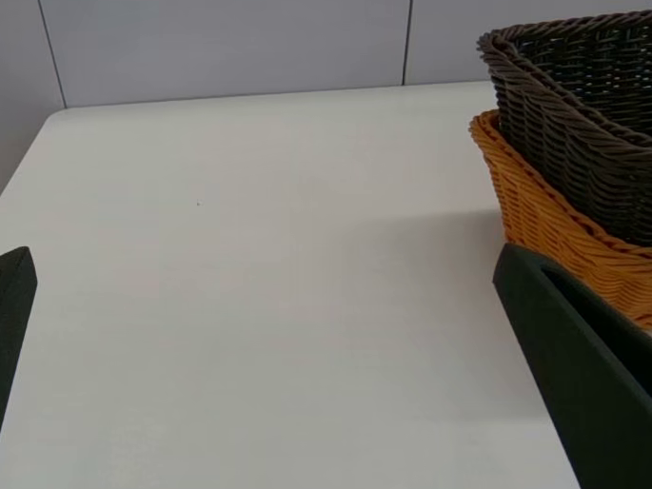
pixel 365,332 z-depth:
41.0 centimeters
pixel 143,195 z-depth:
53.5 centimeters
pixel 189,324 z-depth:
40.7 centimeters
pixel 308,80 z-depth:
70.7 centimeters
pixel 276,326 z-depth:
40.9 centimeters
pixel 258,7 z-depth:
65.0 centimeters
